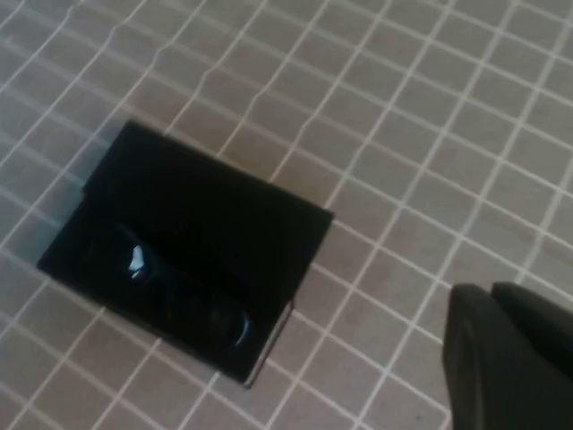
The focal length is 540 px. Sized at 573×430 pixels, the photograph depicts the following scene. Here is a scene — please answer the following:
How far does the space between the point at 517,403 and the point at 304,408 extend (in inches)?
12.35

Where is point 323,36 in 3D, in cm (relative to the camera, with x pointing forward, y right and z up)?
(49.3, 4.1, 16.8)

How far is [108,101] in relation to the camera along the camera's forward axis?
0.481 metres

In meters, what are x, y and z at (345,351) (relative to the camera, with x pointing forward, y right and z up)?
(0.384, 0.047, -0.093)

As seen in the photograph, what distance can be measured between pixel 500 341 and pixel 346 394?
0.299 meters

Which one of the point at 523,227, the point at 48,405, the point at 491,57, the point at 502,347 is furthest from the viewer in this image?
the point at 491,57

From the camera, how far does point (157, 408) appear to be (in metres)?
0.373

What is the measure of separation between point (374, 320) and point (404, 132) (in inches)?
6.33

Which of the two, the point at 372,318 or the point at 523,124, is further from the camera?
the point at 523,124

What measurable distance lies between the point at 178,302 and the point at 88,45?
11.25 inches

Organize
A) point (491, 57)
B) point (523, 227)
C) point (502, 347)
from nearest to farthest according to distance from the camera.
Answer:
point (502, 347) < point (523, 227) < point (491, 57)

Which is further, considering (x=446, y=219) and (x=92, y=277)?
(x=446, y=219)

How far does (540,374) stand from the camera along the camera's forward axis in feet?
0.273

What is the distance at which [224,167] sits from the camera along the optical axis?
0.398 metres

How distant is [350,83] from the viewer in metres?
0.470

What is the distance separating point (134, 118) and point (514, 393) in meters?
0.440

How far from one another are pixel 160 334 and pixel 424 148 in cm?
25.3

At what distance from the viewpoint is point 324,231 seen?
1.235 feet

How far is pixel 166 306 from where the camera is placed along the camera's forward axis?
36.3 centimetres

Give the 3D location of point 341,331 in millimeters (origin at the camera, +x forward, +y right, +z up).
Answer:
(389, 45, -79)

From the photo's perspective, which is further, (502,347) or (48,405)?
(48,405)

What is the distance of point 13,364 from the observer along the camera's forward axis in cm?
38.6

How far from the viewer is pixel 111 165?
0.407 metres
